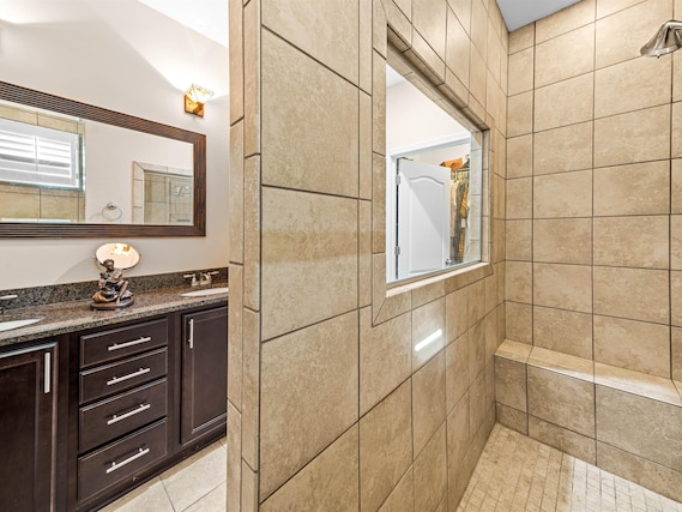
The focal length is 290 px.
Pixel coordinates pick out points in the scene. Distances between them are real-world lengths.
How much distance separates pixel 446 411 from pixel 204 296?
1518mm

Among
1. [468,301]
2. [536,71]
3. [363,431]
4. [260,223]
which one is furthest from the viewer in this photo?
[536,71]

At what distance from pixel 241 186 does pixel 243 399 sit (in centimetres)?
42

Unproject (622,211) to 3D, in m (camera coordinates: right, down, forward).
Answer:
(1.71, -0.27, 1.72)

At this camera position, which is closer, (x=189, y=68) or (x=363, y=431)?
(x=363, y=431)

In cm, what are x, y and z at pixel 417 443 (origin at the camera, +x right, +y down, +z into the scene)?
(28, 69, 106)

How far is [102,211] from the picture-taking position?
1807 millimetres

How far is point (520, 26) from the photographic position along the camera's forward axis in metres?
2.08

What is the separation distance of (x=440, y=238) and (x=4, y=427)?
234cm

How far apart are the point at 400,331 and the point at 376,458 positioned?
0.38m

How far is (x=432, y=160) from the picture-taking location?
99.4 inches

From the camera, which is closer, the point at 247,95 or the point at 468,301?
the point at 247,95

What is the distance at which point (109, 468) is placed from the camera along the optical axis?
56.6 inches

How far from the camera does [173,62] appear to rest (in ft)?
6.91

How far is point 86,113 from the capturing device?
174cm

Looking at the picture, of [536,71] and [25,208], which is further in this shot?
[536,71]

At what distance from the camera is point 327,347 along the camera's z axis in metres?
0.69

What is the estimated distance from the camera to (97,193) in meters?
1.79

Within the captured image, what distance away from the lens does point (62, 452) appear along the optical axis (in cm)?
129

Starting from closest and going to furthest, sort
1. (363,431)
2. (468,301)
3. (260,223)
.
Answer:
(260,223) → (363,431) → (468,301)

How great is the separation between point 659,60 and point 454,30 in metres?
1.33

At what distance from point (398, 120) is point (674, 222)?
1.64 meters

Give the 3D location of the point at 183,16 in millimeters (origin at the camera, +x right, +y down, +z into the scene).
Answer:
(-1097, -1682, 2060)
